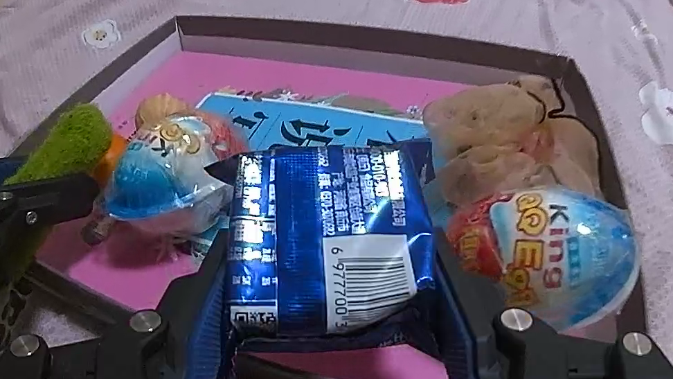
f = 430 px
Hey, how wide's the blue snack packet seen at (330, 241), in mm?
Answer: 50 millimetres.
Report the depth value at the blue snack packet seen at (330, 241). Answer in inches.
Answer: 3.9 inches.
